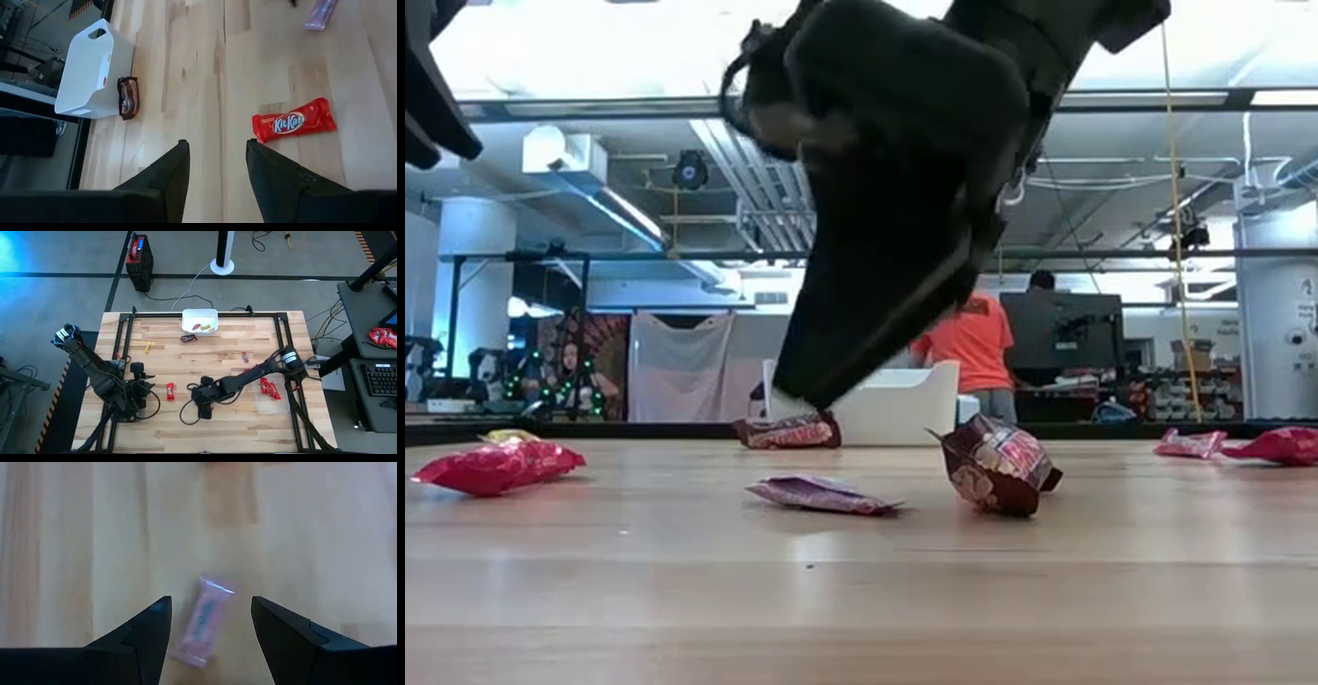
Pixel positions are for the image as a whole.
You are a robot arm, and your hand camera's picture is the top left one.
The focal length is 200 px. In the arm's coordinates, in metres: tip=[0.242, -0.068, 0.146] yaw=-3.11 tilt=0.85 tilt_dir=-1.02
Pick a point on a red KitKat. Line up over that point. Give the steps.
Red KitKat: pixel (295, 121)
Spot straight below the gripper: (274, 169)
Offset right in the image: about 0.033 m
Offset up in the image: about 0.050 m
Image right, in the arm's axes = (cos(yaw), sin(yaw)) = (cos(-3.11), sin(-3.11)) = (-1.000, -0.032)
Image up, in the arm's axes = (-sin(yaw), cos(yaw)) = (0.032, -1.000)
Move = offset right * image right + offset up * image up = 0.033 * (-1.000, -0.032) + 0.050 * (0.032, -1.000) = (-0.031, -0.051) m
New position = tip + move = (0.242, -0.068) + (-0.031, -0.051) = (0.211, -0.119) m
Distance to move = sqrt((-0.031)^2 + (-0.051)^2) = 0.060 m
Lined up before moving (within 0.02 m)? 0.060 >= 0.02, so no
